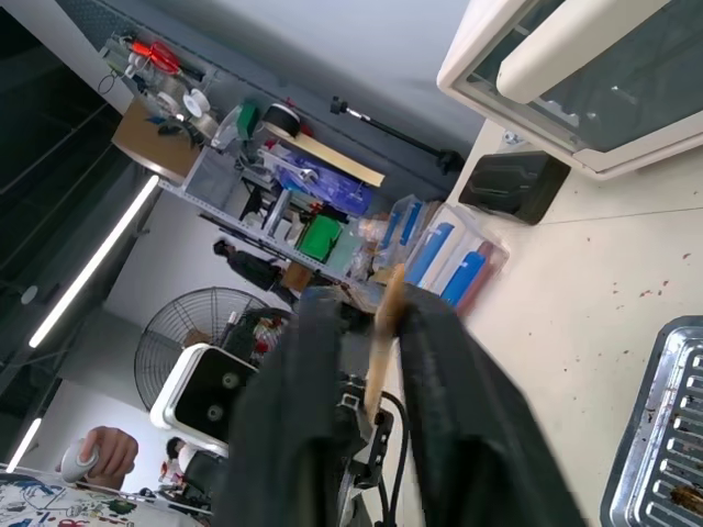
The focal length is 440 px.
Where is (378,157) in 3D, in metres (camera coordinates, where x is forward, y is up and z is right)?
(1.081, 0.266, 0.082)

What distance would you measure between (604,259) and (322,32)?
0.91 metres

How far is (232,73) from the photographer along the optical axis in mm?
1091

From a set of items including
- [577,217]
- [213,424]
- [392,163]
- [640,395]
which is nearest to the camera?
[213,424]

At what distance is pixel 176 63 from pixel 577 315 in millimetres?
1152

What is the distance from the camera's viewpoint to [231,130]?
117.0 centimetres

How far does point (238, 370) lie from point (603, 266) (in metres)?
0.32

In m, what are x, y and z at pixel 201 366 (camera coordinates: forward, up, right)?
(0.230, -0.054, -0.076)

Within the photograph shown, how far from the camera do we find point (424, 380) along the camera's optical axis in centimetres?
6.9

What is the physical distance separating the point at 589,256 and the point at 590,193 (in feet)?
0.27

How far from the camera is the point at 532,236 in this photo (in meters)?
0.51

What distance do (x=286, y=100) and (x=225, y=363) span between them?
98.1cm

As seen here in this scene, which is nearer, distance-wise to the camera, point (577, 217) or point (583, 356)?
point (583, 356)

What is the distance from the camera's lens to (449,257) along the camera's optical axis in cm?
64.7

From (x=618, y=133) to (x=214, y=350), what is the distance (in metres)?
0.34

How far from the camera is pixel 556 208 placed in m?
0.49

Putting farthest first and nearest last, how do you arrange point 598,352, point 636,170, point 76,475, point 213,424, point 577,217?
1. point 76,475
2. point 577,217
3. point 636,170
4. point 598,352
5. point 213,424

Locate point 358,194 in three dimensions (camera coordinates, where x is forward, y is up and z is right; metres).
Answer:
(1.183, 0.189, 0.036)

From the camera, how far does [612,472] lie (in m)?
0.26

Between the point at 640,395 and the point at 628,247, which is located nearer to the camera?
the point at 640,395

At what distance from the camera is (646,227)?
1.143ft

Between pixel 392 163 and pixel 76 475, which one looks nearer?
pixel 76 475

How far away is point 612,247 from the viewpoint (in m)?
0.38
